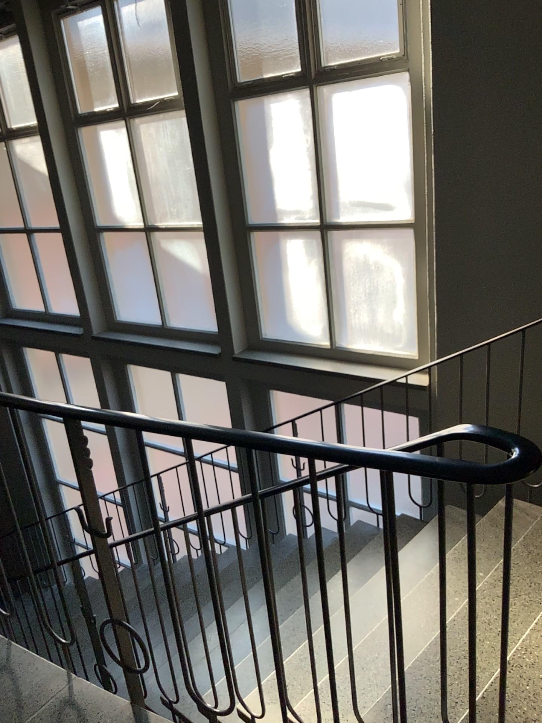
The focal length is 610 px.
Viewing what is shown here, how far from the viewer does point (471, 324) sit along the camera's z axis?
10.6 feet

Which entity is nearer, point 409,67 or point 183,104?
point 409,67

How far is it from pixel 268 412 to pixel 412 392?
130 cm

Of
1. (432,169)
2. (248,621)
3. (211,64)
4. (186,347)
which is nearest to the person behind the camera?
(248,621)

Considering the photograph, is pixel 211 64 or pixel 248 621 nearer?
pixel 248 621

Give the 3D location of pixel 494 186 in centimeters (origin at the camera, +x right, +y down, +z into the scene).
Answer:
(108, -84, 295)

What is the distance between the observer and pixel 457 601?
7.64 ft

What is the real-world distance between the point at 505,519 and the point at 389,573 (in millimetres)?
351

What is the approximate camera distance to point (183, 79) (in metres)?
4.00

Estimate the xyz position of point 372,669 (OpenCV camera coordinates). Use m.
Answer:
(0.34, 1.05, 2.06)

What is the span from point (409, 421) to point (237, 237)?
1.71 metres

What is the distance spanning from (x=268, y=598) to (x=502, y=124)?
2.44 m

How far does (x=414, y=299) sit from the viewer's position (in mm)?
3643

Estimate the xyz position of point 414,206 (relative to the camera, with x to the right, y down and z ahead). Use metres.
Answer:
(0.81, -0.86, 3.42)

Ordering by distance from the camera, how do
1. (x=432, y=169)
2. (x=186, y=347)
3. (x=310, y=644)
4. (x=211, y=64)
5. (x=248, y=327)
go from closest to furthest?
1. (x=310, y=644)
2. (x=432, y=169)
3. (x=211, y=64)
4. (x=248, y=327)
5. (x=186, y=347)

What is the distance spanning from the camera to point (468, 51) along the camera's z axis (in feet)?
9.26

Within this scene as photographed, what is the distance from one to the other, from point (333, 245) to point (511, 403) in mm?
1463

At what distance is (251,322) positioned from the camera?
4438mm

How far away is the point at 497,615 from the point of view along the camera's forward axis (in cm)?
214

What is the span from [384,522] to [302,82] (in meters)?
3.14

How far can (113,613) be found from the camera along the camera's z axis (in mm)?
1649

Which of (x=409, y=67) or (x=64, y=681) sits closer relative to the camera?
(x=64, y=681)

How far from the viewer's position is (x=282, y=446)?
129 cm
